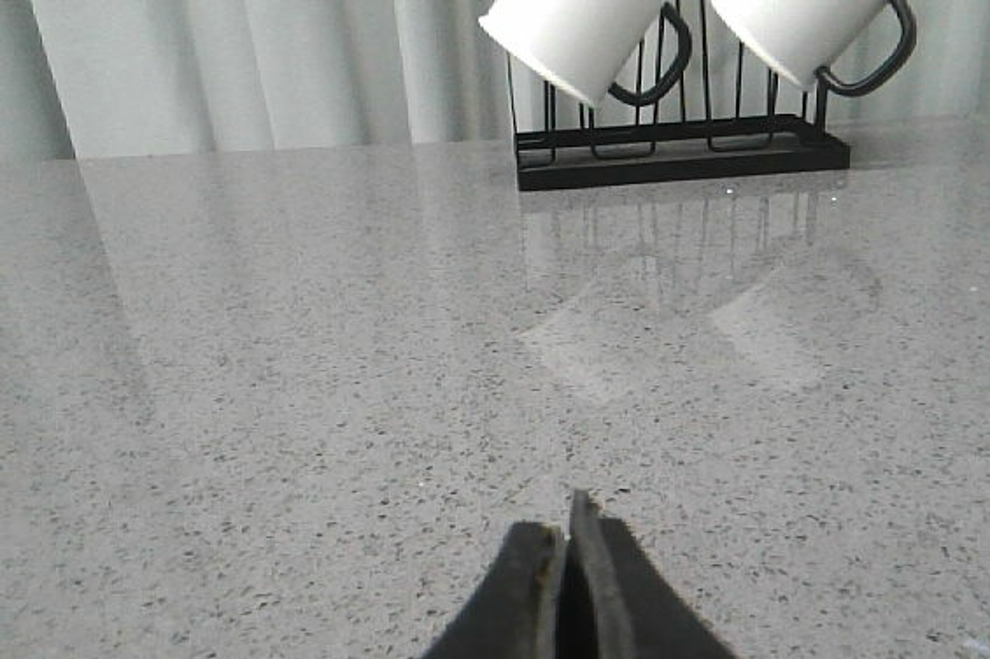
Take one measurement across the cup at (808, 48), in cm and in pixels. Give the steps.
True span ≈ 9.8 cm
Edge pixels: (749, 48), (913, 48)
Span in pixels = 913 - 749 = 164 px
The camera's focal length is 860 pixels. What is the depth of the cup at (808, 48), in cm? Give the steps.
Depth = focal length × true span / span in pixels = 860 × 9.8 / 164 = 51.4 cm
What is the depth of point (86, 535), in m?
0.257
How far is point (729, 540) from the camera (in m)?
0.238
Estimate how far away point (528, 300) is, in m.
0.405
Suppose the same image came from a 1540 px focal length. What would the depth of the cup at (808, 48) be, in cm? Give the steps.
Depth = focal length × true span / span in pixels = 1540 × 9.8 / 164 = 92.0 cm
